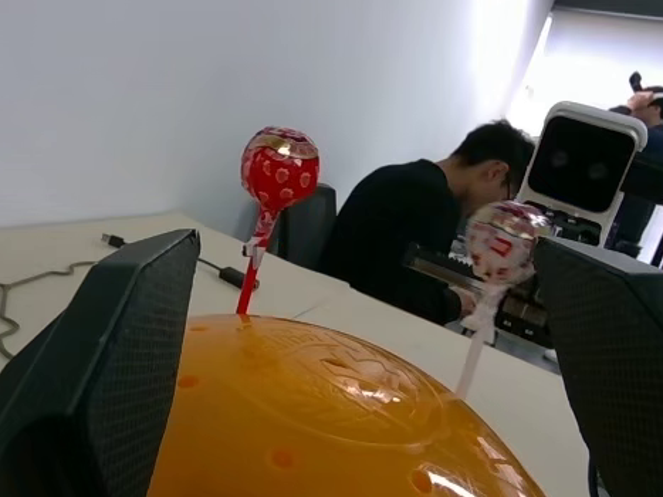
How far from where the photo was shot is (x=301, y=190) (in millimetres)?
182

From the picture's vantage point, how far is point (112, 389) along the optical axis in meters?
0.06

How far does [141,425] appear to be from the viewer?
0.239 ft

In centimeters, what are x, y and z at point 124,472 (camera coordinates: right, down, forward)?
(-2.5, 2.7, 6.8)

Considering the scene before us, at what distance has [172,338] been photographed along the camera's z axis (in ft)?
0.29

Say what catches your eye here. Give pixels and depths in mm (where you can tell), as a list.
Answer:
- lid (330,430): 124 mm
- person (422,232)

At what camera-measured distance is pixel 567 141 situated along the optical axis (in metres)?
0.26

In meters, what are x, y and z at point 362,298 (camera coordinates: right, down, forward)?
(0.050, 0.081, 0.909)

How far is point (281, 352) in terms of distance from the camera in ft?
0.44

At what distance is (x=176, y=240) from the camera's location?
3.71 inches

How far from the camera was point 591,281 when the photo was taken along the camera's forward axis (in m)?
0.08
